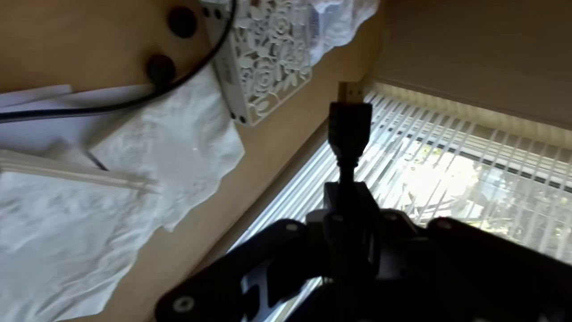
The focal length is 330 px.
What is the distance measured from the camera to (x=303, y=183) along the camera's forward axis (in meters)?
0.64

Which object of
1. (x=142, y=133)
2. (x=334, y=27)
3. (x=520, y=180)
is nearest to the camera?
(x=142, y=133)

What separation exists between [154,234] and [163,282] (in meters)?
0.10

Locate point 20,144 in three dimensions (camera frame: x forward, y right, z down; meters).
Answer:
(0.275, -0.225, -0.016)

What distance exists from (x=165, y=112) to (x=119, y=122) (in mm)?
49

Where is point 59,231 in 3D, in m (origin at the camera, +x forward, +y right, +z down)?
(0.315, -0.220, 0.066)

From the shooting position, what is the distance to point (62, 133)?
0.977 feet

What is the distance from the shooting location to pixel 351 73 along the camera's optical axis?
0.72m

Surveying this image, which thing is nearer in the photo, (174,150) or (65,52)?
(65,52)

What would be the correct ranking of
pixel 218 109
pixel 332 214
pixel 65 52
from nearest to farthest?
pixel 332 214 → pixel 65 52 → pixel 218 109

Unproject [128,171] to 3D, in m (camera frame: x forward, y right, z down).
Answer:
(0.356, -0.174, 0.009)

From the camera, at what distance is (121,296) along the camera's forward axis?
0.43m

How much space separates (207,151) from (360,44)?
43.9 centimetres

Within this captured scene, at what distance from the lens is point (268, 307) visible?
0.357 feet

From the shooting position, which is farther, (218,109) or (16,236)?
(218,109)

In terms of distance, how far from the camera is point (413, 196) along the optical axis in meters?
0.62

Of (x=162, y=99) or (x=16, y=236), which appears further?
(x=162, y=99)

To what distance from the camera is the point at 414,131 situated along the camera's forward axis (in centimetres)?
70.2

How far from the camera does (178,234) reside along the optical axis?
0.47 meters

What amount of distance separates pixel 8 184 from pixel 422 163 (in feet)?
2.07

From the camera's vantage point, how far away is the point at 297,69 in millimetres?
481

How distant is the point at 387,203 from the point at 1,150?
557 mm
